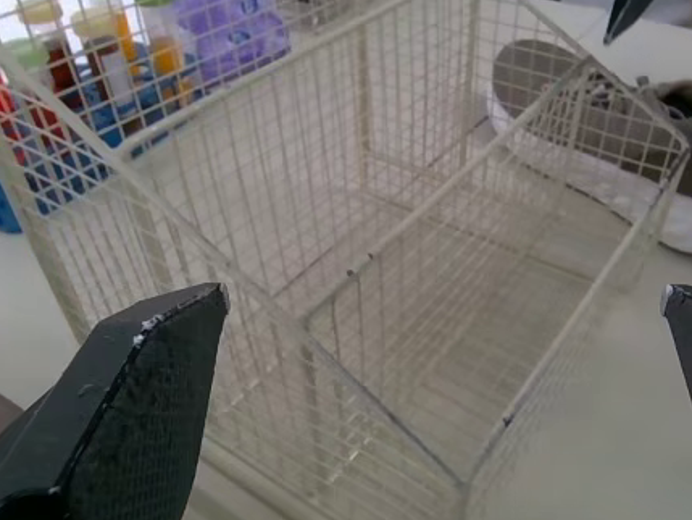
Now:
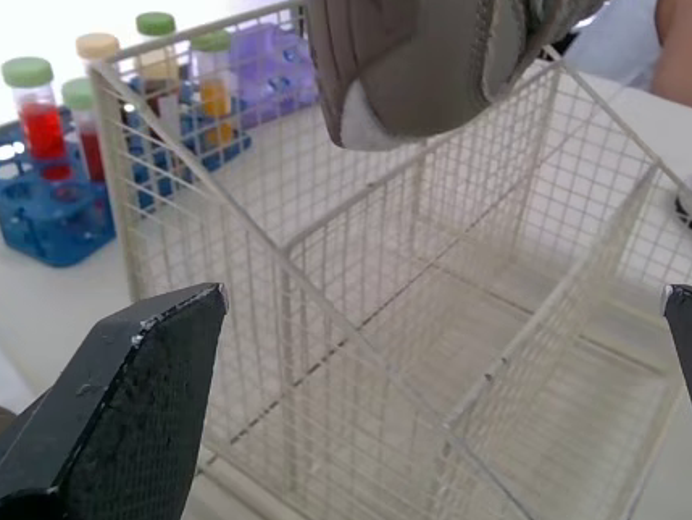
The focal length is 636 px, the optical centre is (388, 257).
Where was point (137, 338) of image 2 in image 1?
on the gripper
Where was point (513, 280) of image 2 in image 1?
[468, 208]
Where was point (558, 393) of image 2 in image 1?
[509, 316]
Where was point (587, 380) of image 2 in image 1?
[542, 302]
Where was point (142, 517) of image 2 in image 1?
on the gripper
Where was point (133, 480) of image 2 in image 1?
on the gripper
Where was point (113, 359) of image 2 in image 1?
on the gripper
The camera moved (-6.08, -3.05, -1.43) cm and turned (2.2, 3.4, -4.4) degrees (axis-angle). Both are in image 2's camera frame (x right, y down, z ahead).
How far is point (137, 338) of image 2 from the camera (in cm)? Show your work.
Match in image 1: it moves with the camera, so can't triangulate
Depth by eye ≈ 7.0 cm
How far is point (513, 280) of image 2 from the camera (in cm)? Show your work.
Match in image 1: (468, 208)
Lens distortion: small
Corrected for the turn = (468, 208) rotated by (-2.2, -3.4, 4.4) degrees = (432, 237)
Parallax in x = 432 - 513 = -81 px
Pixels from centre = 432 - 388 = 44 px
Depth = (focal length * move right - pixels from centre * move ahead) / parallax = (636 * (-6.08) - 44 * (-1.43)) / (-81) = (-3866.88 - (-62.92)) / (-81) = -3803.96 / (-81) = 47.0 cm
